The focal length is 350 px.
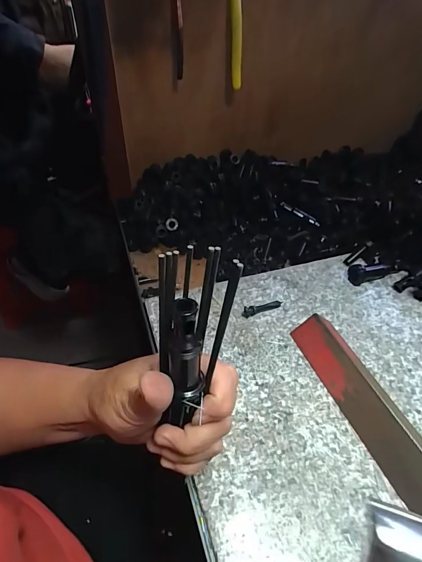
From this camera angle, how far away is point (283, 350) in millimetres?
380

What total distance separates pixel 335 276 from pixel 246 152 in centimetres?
29.5

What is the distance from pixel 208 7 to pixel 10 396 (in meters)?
0.51

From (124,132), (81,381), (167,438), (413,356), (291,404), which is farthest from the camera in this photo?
(124,132)

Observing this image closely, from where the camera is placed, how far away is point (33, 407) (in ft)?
0.85

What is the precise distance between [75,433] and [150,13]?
1.674ft

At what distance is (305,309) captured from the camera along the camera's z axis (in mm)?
426

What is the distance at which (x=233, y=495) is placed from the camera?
0.28m

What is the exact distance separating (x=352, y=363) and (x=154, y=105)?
17.70 inches

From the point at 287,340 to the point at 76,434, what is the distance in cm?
23.3

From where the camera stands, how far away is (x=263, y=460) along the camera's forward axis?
298mm

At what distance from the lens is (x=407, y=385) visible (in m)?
0.36

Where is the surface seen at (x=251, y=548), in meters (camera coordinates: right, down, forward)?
(0.027, 0.197, 0.253)

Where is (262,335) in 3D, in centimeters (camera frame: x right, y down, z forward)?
(5.3, 6.2, 39.3)

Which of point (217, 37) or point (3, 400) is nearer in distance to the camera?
point (3, 400)

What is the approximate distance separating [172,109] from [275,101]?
0.18m

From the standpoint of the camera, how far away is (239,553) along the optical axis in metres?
0.25

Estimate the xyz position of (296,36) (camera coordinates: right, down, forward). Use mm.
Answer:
(118, -354, 540)

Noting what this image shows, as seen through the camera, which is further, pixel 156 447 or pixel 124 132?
pixel 124 132

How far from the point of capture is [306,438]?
313 millimetres

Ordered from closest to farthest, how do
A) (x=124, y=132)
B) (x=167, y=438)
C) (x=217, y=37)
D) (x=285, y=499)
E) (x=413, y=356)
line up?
(x=167, y=438), (x=285, y=499), (x=413, y=356), (x=217, y=37), (x=124, y=132)

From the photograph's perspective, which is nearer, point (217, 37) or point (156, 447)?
point (156, 447)

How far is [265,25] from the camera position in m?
0.52
